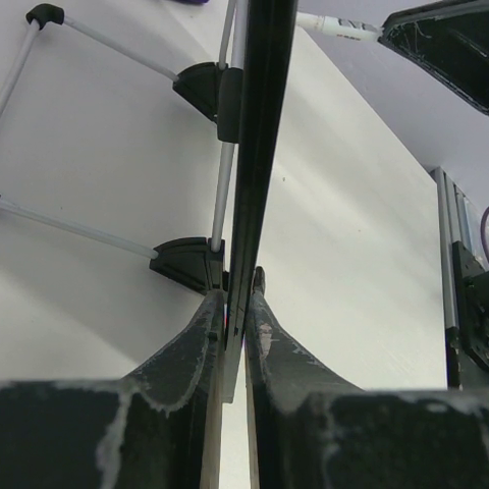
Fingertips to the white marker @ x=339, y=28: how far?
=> 8.2 inches
